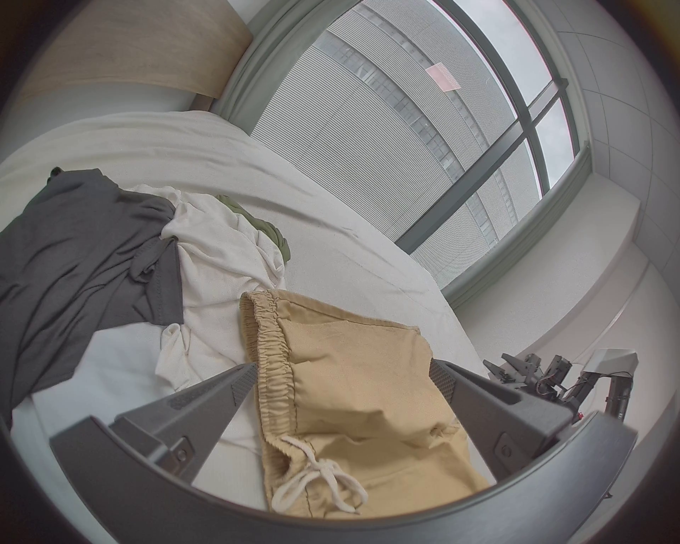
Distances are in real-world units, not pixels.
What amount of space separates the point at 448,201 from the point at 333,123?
97.5 centimetres

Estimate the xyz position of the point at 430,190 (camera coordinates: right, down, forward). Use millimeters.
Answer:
(686, -618, 1222)

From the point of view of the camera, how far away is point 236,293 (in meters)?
0.164

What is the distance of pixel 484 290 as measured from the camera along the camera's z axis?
5.355ft

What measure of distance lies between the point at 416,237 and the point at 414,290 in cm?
73.9

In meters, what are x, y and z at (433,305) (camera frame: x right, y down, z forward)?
(0.476, 0.166, 0.851)

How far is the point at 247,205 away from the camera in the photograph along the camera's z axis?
1.135ft

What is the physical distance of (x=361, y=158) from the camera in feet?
3.397

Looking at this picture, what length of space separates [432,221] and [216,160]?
1.374 meters

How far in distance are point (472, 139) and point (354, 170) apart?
949 millimetres

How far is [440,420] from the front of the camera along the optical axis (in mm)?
197

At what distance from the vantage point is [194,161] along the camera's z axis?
300 mm

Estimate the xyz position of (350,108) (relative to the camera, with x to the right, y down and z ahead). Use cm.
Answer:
(6.5, -95.2, 83.7)

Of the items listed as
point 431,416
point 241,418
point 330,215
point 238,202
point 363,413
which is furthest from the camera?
point 330,215

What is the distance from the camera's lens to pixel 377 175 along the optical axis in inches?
43.87

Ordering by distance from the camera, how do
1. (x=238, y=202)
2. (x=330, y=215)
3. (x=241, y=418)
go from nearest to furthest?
(x=241, y=418)
(x=238, y=202)
(x=330, y=215)

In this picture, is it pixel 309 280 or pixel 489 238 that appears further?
pixel 489 238

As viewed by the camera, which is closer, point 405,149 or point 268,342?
point 268,342

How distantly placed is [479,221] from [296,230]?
1.680 m

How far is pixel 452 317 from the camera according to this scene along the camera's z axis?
1.008 m

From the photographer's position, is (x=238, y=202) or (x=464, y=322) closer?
(x=238, y=202)

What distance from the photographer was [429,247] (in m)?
1.425

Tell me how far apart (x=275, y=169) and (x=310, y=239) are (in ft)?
1.387
